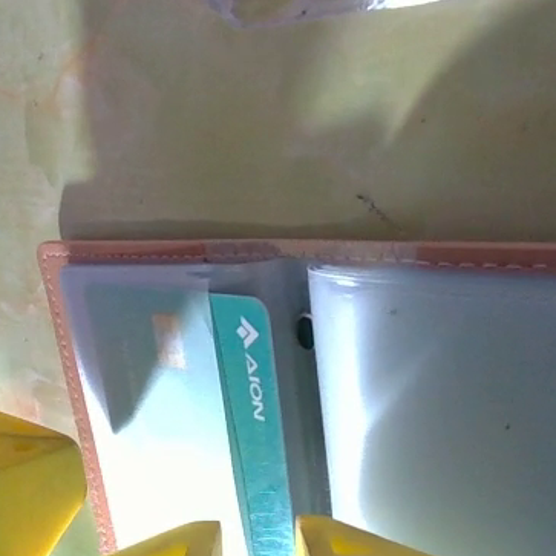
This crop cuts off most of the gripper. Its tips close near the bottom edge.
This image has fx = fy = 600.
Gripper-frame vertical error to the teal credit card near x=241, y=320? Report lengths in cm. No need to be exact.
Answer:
3 cm up.
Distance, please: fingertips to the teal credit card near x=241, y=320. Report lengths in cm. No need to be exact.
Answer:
4 cm.
